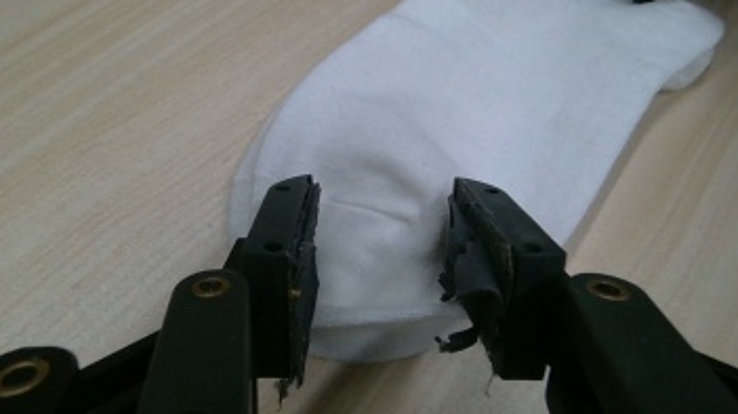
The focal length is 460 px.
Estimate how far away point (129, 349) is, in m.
0.064
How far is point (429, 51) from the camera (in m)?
0.140
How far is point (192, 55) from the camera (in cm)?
14.0
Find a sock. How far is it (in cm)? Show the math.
Location: (488, 78)
Edge pixels: (373, 23), (565, 243)
Span in the image = sqrt((565 - 373)**2 + (243 - 23)**2) = 292 px
True span ~ 8.4 cm
Distance from the camera = focal length * true span / span in the image = 460 * 8.4 / 292 = 13.2 cm
